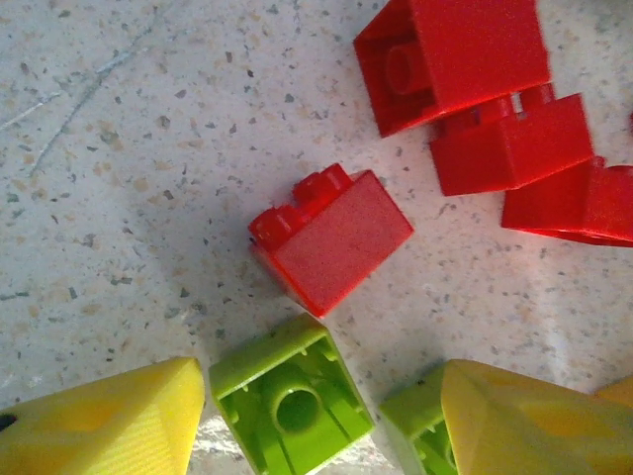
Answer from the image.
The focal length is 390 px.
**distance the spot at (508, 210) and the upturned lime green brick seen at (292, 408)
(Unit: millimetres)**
Approx. 99mm

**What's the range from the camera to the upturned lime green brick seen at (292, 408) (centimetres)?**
Approx. 10.0cm

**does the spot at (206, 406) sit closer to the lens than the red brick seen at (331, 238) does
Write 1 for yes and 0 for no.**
0

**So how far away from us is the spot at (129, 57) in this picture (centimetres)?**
Approx. 10.0cm

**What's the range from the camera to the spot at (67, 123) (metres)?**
Approx. 0.096m

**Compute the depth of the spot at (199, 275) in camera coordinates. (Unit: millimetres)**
Approx. 107mm

